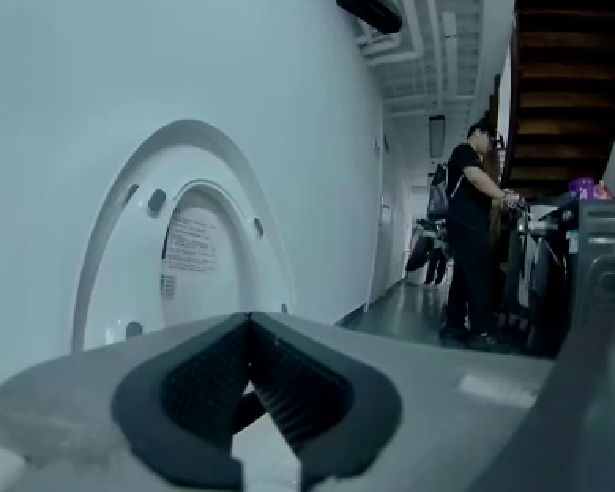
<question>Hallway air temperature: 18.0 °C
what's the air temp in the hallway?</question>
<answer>The hallway air temperature is 18.0 °C.</answer>
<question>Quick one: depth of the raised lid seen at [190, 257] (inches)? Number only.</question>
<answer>14.9</answer>
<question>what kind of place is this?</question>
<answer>It's an indoor hallway with pale walls, a dark floor and a staircase on the right.</answer>
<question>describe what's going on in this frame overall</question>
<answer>A dark gripper sits at the bottom of the view, close to a raised white toilet seat and lid with a printed label on it. On the right, a person in dark clothes and a cap stands in a hallway working with something at their hands. Wooden stairs rise behind them and pipes run along the ceiling.</answer>
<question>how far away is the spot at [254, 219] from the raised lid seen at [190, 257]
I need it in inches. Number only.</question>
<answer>5.8</answer>
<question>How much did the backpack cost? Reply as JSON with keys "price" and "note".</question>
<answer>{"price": null, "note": "can't tell the backpack's price from a photo"}</answer>
